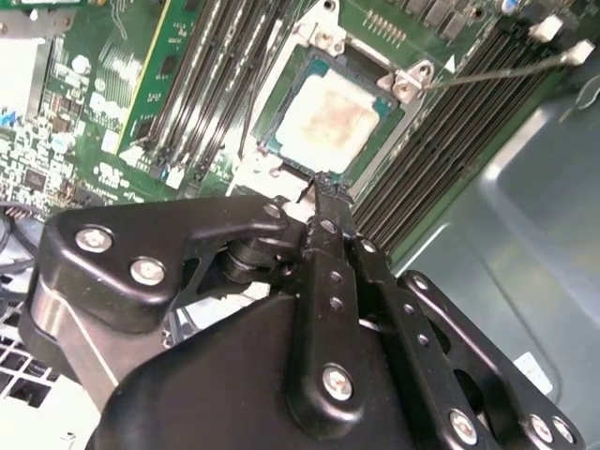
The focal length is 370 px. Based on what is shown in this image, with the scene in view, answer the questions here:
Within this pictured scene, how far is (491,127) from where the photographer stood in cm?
19.6

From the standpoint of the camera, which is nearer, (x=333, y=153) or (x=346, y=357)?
(x=346, y=357)

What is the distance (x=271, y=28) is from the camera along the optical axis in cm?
17.3

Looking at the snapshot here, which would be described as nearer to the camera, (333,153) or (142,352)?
(142,352)

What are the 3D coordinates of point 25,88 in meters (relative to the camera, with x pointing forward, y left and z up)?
(0.180, 0.133, 0.066)

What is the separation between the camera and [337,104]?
0.185 meters

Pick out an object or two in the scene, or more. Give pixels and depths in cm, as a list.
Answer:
- cpu [328, 121]: 18.9 cm

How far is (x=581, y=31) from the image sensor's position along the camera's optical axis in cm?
17.3

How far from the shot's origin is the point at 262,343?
0.071 meters

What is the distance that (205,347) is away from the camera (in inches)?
2.53

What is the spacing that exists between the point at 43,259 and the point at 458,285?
0.181 metres

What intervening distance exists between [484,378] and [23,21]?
7.13 inches

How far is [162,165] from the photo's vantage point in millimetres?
195

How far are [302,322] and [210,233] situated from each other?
33 mm

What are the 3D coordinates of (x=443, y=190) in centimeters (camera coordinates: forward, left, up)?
(21.5, -8.4, 1.9)

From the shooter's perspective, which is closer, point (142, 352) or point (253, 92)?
point (142, 352)

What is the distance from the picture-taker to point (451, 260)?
20.5cm

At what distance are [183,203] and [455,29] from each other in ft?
0.495
